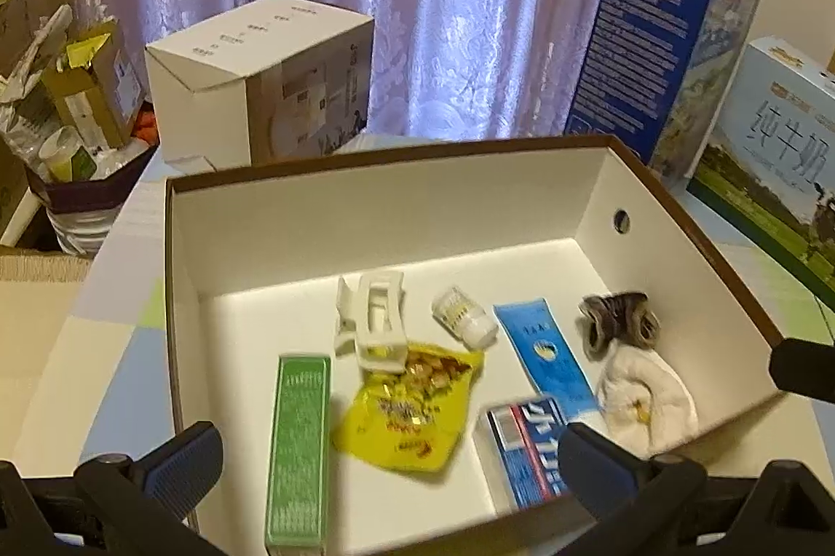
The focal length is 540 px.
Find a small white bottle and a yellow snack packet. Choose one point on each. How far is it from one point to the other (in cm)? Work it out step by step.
Small white bottle: pixel (464, 314), depth ≈ 38.5 cm
Yellow snack packet: pixel (409, 409), depth ≈ 34.0 cm
Difference across the image ≈ 7.1 cm
Depth difference = 38.5 - 34.0 = 4.5 cm
Total distance = sqrt(difference across the image^2 + depth difference^2) = sqrt(7.1^2 + 4.5^2) = 8.4 cm
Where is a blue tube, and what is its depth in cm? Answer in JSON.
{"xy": [543, 354], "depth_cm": 38.9}
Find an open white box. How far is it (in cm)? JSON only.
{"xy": [405, 214], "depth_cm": 40.0}
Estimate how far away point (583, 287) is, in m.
0.45
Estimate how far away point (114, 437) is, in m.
0.32
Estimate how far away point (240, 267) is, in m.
0.39
